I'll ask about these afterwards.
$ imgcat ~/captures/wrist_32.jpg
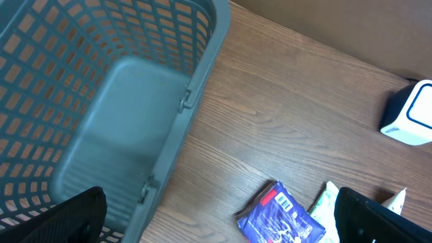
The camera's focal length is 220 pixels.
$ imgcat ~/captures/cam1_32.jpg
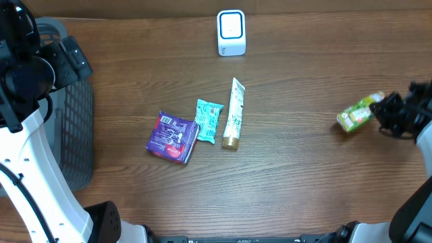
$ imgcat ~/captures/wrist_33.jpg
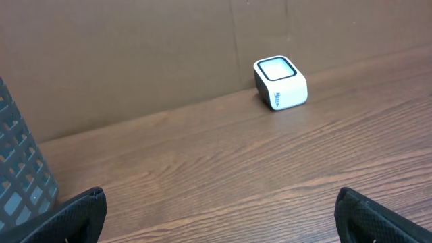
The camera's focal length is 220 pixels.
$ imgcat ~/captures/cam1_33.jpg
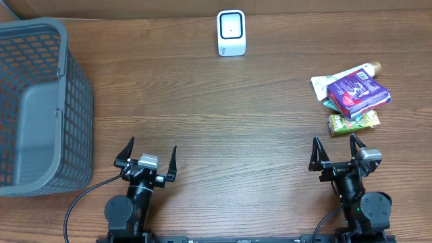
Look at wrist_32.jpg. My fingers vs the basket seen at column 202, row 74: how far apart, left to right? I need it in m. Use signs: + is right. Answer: -0.016
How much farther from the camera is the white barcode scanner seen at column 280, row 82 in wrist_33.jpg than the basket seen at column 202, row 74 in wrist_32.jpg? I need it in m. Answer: 0.238
